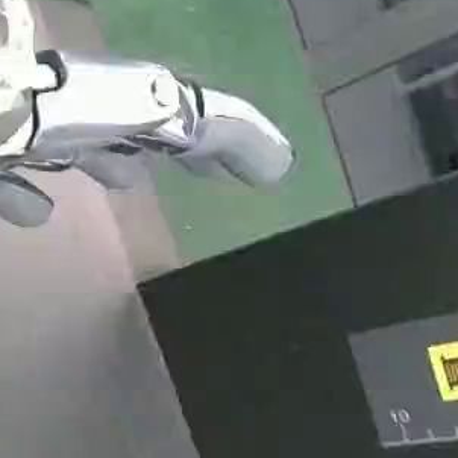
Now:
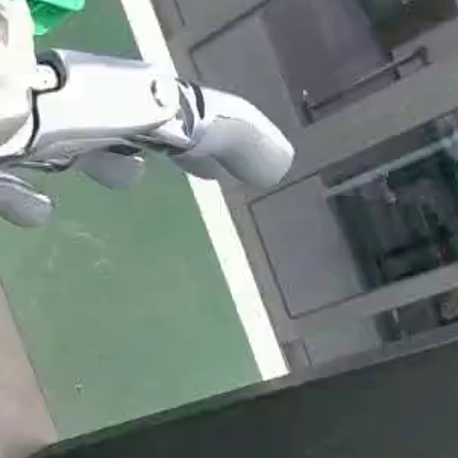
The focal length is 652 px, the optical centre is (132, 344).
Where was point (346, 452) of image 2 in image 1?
out of view
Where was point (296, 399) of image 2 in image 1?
out of view
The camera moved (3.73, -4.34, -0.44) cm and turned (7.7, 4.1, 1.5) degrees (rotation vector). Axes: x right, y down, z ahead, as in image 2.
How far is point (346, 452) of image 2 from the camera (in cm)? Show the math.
Same point in image 1: out of view, so can't triangulate
Depth ~ 20.8 cm
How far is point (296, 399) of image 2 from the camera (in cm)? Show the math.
Same point in image 1: out of view, so can't triangulate
Depth ~ 21.4 cm
